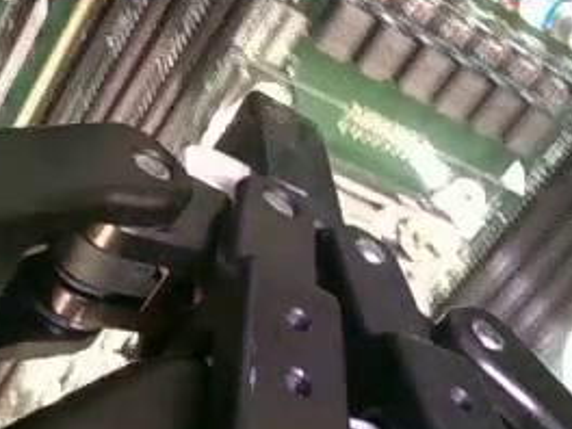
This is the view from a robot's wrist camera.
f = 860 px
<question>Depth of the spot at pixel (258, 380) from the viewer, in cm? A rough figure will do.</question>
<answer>Looks like 8 cm.</answer>
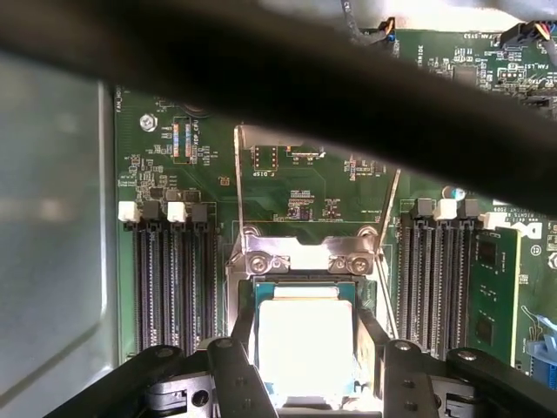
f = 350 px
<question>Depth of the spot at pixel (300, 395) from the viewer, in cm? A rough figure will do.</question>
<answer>Looks like 15 cm.</answer>
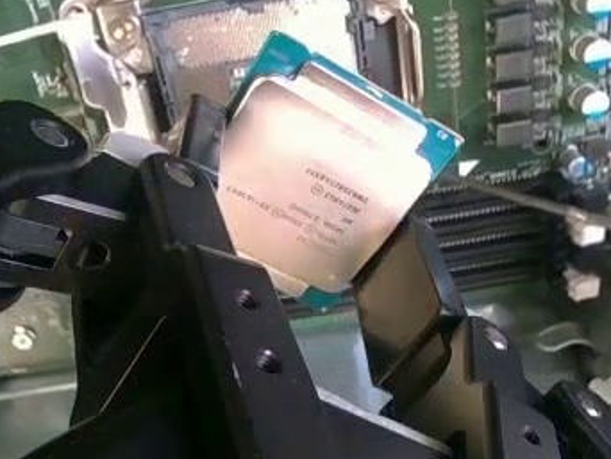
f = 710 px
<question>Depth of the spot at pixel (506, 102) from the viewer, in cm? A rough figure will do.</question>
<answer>Looks like 20 cm.</answer>
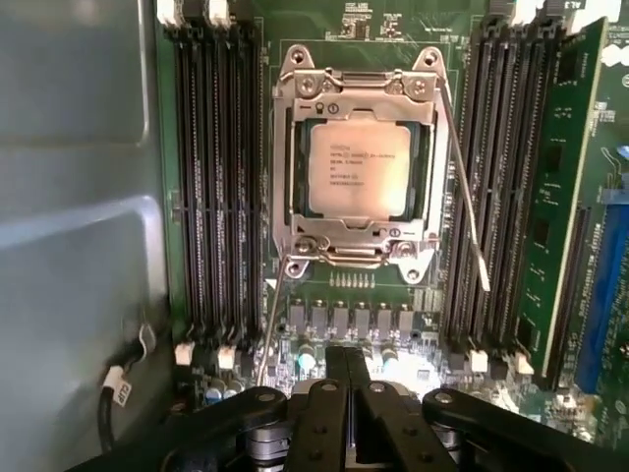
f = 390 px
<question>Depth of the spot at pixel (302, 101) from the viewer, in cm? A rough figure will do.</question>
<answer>Looks like 16 cm.</answer>
